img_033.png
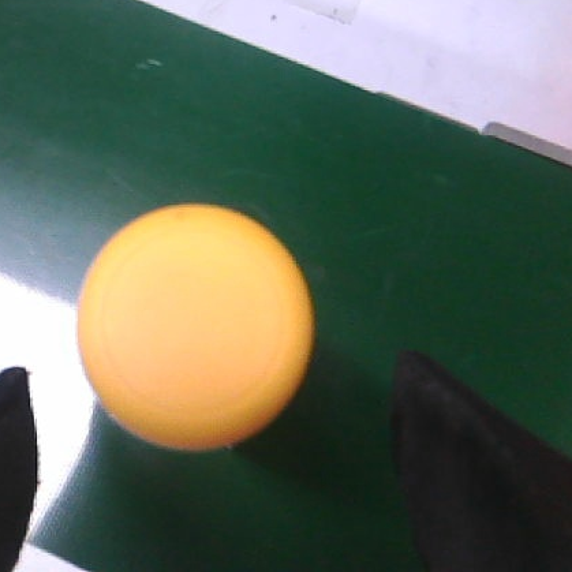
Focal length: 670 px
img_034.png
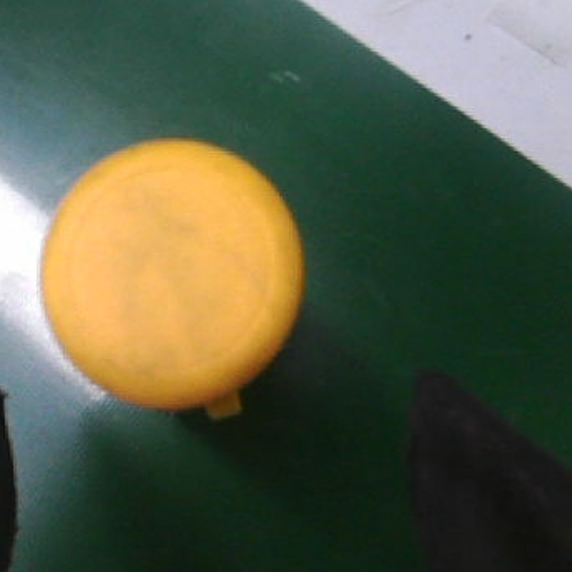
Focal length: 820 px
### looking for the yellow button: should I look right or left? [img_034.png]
left

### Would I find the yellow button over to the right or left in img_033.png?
left

